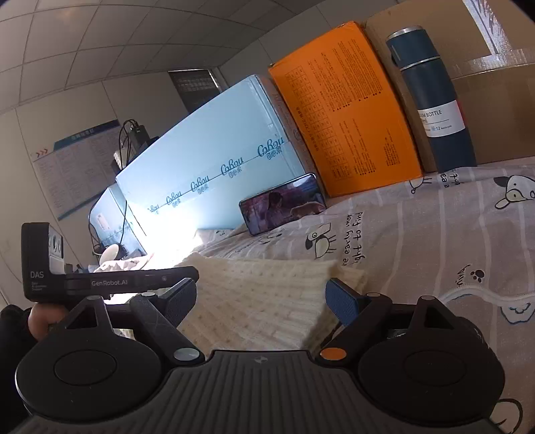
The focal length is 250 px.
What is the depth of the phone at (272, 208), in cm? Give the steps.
True size ≈ 15.7 cm
Edge pixels: (244, 220), (320, 190)
Apparent size = √((320 − 244)² + (220 − 190)²) = 82 px
Distance = focal length × true size ÷ apparent size = 250 × 15.7 ÷ 82 = 47.9 cm
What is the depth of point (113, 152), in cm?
238.5
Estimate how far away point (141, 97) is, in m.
2.74
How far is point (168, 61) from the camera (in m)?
2.86
